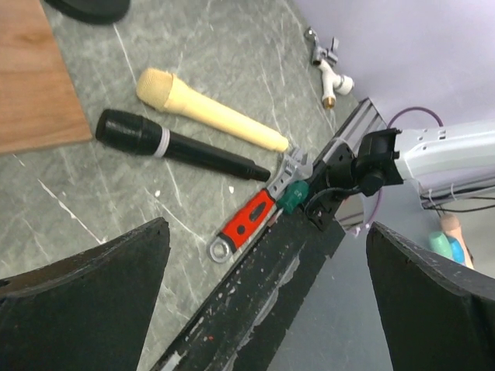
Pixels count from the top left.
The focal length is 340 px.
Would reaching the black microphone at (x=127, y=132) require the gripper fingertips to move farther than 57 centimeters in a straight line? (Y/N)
N

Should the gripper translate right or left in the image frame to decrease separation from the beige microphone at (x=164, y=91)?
left

